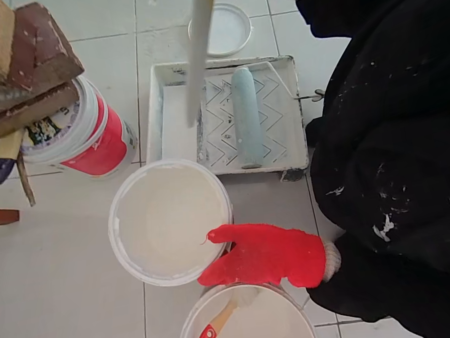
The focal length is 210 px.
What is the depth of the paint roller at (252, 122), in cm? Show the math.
Edges: (261, 61), (261, 167)
Physical size ~ 24.4 cm
Apparent size = 167 - 61 = 106 px
Depth = focal length * physical size / apparent size = 210 * 24.4 / 106 = 48.3 cm
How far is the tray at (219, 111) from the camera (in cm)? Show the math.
Edges: (148, 118), (302, 118)
Physical size ~ 38.4 cm
Apparent size = 302 - 148 = 154 px
Depth = focal length * physical size / apparent size = 210 * 38.4 / 154 = 52.4 cm
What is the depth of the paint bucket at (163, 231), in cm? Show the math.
Edges: (170, 159), (170, 286)
Physical size ~ 22.9 cm
Apparent size = 286 - 159 = 127 px
Depth = focal length * physical size / apparent size = 210 * 22.9 / 127 = 37.9 cm
